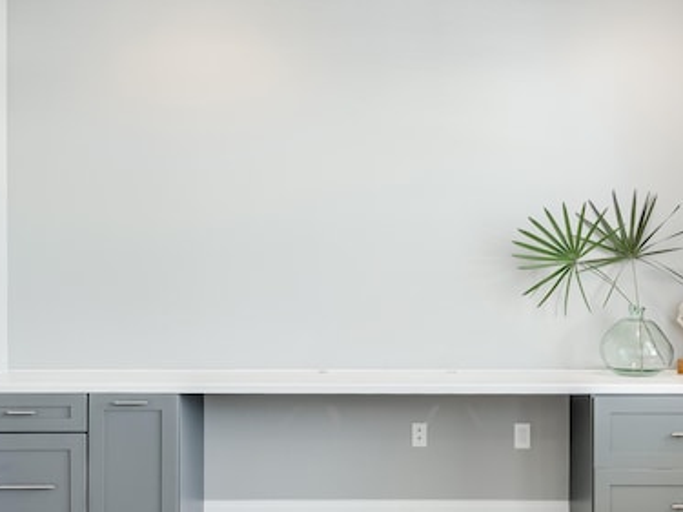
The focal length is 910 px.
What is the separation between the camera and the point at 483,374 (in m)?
3.99

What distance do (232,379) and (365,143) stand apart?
125cm

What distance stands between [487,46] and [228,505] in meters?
2.42

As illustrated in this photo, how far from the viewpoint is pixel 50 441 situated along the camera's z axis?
3.64 metres

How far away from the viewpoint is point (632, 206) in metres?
4.16

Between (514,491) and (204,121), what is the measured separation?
222 centimetres

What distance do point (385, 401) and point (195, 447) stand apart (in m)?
0.89

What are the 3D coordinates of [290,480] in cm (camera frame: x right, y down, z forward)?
(-24, 104, 417)

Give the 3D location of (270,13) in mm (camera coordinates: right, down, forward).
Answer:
(-329, -1113, 4243)

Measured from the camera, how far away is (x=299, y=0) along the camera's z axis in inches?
167

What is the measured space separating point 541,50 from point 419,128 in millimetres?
658

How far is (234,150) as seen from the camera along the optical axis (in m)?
4.22

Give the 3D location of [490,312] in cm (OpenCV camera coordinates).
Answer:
(68, 26, 417)

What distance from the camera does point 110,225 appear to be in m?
4.22

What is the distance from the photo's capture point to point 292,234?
13.8ft

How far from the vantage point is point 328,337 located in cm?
417

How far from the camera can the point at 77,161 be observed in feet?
13.9

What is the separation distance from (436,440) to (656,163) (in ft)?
5.29
